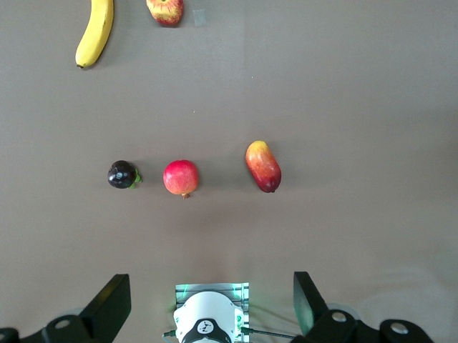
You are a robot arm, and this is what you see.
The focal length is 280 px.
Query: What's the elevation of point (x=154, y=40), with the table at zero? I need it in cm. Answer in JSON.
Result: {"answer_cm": 0.0}
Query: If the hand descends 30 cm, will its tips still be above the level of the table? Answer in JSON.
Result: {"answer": true}
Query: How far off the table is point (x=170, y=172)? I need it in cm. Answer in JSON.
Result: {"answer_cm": 5.9}
